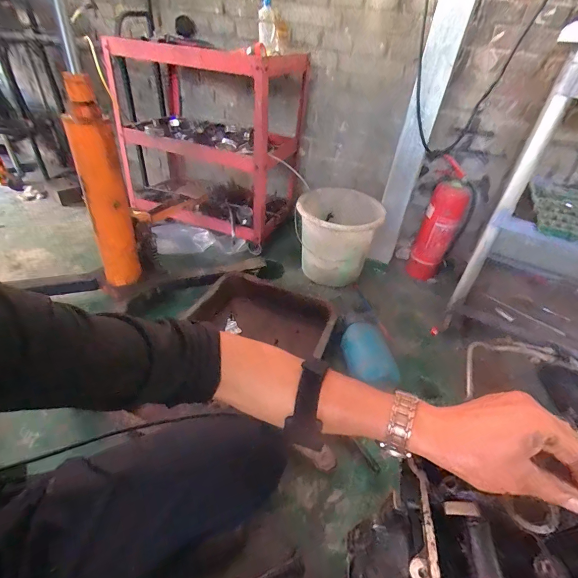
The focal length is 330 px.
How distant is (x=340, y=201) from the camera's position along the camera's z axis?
4.465 ft

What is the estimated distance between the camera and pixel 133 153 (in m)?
1.739

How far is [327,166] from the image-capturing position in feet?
4.903

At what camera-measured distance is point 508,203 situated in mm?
912

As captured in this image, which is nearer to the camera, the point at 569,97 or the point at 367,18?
the point at 569,97

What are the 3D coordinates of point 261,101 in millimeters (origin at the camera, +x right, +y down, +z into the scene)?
(-89, -598, 1053)

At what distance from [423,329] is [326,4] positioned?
118.7 cm

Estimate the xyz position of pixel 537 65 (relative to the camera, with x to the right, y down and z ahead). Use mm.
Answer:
(779, -699, 1033)

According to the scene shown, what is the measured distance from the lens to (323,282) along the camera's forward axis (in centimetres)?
132.4

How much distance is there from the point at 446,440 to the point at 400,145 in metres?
1.107

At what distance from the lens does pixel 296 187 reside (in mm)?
1611

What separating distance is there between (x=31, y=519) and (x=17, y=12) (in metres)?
1.884

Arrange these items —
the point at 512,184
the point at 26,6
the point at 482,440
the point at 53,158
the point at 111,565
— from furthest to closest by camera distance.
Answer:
the point at 53,158
the point at 26,6
the point at 512,184
the point at 111,565
the point at 482,440

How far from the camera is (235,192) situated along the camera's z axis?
5.167ft

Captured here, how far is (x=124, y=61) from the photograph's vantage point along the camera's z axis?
1250 millimetres

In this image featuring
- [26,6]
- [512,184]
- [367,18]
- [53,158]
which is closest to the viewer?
[512,184]

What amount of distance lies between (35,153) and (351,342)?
193.2 centimetres

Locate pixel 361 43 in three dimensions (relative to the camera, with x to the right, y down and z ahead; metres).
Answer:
(0.266, -0.897, 1.203)

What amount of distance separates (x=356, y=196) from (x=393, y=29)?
1.859 feet

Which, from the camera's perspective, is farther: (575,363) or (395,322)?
(395,322)

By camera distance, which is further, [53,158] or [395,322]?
[53,158]

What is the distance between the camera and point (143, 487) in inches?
16.43

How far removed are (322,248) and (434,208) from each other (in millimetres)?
464
